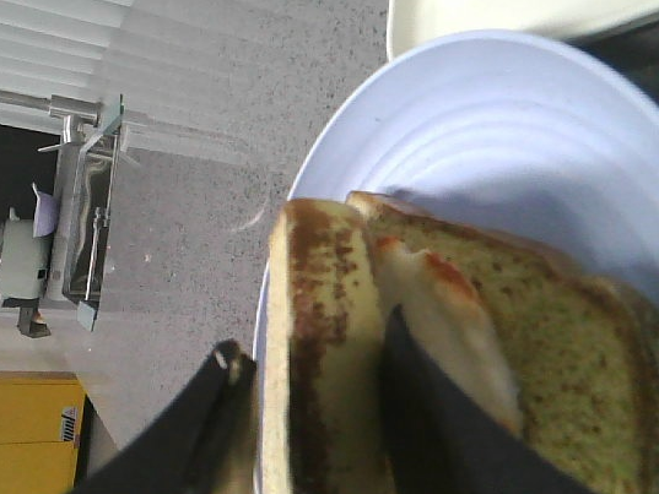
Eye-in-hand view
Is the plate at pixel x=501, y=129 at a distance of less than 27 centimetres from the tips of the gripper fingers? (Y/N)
Y
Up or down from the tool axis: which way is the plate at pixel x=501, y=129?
Up
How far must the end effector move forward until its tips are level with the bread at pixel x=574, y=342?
Roughly 2.1 centimetres
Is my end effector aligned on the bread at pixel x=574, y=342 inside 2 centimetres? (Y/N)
N
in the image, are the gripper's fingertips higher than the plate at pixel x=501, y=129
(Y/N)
N
